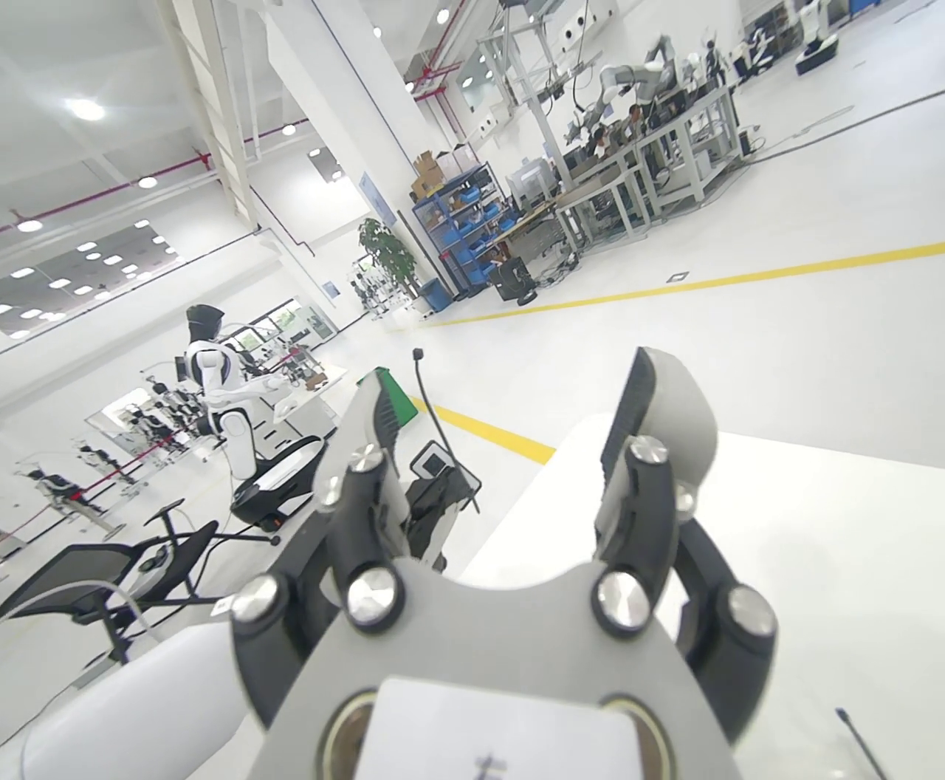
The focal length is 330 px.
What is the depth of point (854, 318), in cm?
129.4
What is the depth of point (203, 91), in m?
4.70
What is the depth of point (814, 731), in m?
0.21
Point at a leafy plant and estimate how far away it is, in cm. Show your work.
Location: (379, 242)
Opposite edges: (360, 226), (414, 276)
Size in the image = sqrt((414 - 360)^2 + (276 - 226)^2) = 74 px
Real size ≈ 117.0 cm
Distance from the camera = focal length * real size / size in the image = 330 * 117.0 / 74 = 521.8 cm
